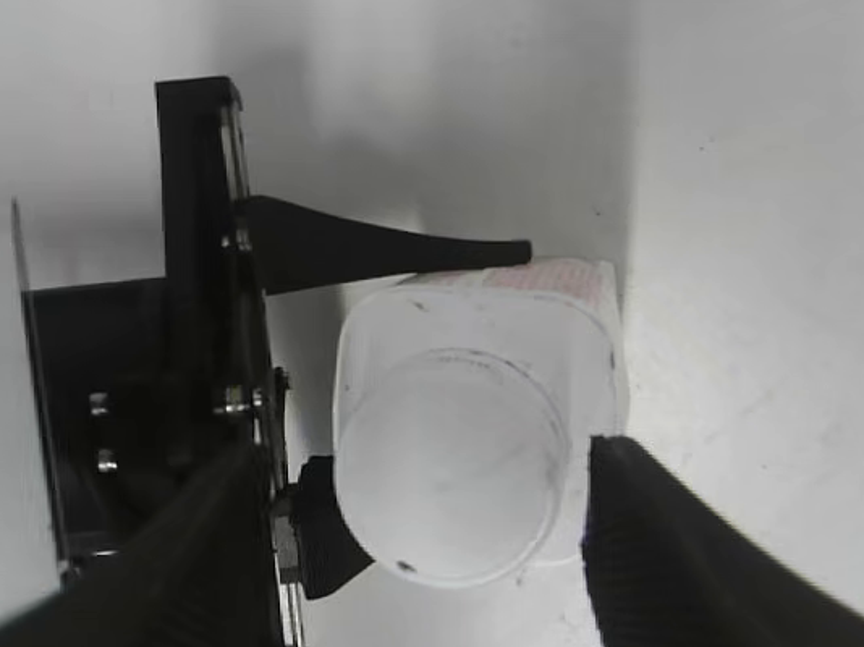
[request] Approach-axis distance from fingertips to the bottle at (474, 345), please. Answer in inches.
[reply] 1.0 in along the approach axis.
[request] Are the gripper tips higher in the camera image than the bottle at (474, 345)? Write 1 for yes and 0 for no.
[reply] 0.
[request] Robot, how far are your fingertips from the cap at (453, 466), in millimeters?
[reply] Close to 6 mm.
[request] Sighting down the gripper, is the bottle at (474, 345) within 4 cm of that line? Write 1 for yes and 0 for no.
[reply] 1
